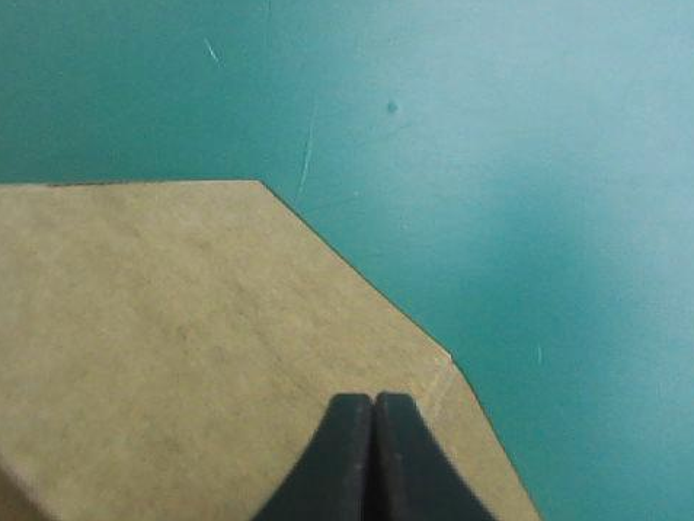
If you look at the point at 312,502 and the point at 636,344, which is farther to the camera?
the point at 636,344

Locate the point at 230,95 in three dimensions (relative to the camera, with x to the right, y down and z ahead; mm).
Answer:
(-45, -63, 277)

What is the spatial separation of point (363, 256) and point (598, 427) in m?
0.104

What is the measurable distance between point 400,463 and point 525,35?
191mm

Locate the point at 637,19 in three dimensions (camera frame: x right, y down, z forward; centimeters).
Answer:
(9.6, -7.9, 23.5)

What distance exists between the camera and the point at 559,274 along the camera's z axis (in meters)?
0.252

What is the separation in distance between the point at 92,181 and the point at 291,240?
100 mm

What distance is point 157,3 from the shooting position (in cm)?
28.0

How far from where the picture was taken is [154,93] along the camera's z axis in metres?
0.285

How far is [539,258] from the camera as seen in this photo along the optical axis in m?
0.253

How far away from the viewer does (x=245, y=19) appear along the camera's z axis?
272 millimetres

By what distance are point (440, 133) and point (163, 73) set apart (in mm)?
111

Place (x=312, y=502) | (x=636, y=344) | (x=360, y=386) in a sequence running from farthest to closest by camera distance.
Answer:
(x=636, y=344)
(x=360, y=386)
(x=312, y=502)

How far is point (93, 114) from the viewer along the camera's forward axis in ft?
0.964

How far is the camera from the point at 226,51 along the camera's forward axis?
10.86 inches

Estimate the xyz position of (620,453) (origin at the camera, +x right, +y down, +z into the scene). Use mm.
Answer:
(96, 68, 253)

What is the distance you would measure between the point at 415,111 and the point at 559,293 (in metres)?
0.083

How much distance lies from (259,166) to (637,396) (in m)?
0.161

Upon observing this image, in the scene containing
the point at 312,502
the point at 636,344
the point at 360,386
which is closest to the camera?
the point at 312,502

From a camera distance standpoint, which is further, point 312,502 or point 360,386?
point 360,386

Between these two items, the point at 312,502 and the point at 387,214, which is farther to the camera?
the point at 387,214

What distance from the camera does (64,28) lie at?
0.958 ft

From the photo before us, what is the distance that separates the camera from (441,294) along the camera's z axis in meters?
0.264
